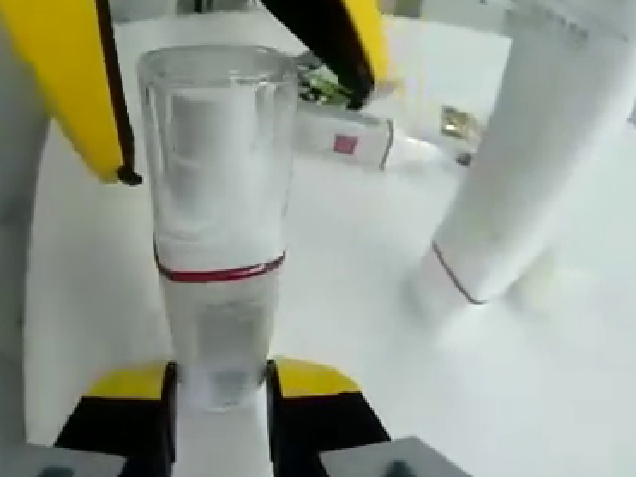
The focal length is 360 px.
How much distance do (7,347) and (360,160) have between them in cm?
24.2

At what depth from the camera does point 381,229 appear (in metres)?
0.217

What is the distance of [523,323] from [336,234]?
128 millimetres

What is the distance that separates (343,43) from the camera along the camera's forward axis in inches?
2.67

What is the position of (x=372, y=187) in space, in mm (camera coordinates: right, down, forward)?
(38, -33, 242)

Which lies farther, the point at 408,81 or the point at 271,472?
the point at 408,81

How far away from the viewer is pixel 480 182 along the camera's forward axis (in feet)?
0.438

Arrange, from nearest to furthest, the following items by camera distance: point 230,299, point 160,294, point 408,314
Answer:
point 230,299 < point 160,294 < point 408,314

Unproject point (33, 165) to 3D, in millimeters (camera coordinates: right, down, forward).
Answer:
(-199, -50, 196)

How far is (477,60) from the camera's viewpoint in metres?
0.543

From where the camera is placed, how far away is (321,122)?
0.777ft

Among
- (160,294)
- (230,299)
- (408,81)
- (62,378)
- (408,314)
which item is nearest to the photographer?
(230,299)

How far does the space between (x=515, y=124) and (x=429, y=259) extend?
0.259ft

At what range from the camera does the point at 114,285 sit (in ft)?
0.505

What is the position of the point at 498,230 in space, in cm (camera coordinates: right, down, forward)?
(7.1, -0.1, 13.0)

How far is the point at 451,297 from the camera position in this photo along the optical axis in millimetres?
163

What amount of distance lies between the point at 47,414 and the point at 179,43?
1.369ft

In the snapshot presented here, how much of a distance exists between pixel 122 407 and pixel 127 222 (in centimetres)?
13.5

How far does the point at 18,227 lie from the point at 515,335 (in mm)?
297

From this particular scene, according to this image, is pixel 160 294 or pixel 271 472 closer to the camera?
pixel 271 472

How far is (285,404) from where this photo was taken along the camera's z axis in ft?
0.276

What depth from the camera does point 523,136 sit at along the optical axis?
0.109 metres

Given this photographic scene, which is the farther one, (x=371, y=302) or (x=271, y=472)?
(x=371, y=302)
